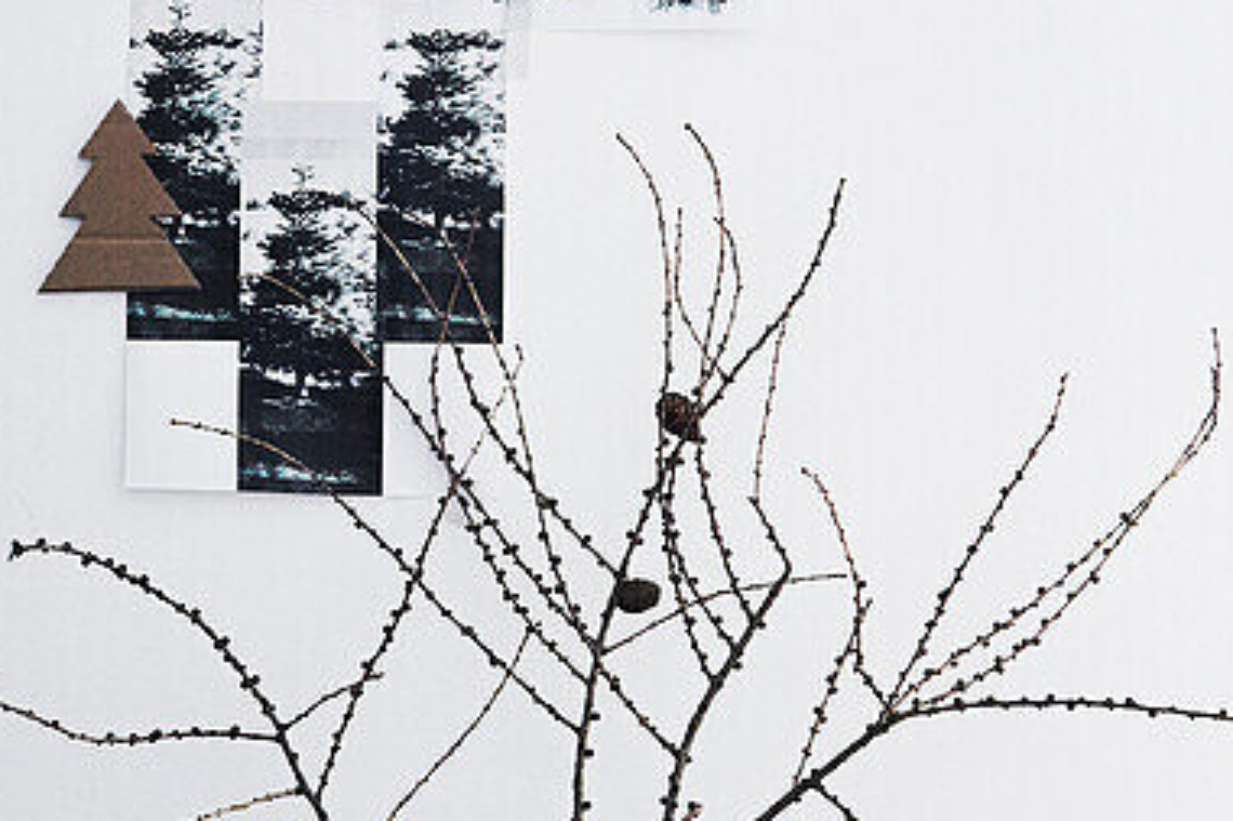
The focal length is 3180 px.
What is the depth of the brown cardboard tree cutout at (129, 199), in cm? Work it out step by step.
Edges: (119, 100), (119, 294)
Physical size ≈ 11.1 cm
Size in the image = 294 - 100 = 194 px
Depth = focal length × physical size / size in the image = 3180 × 11.1 / 194 = 181.9 cm
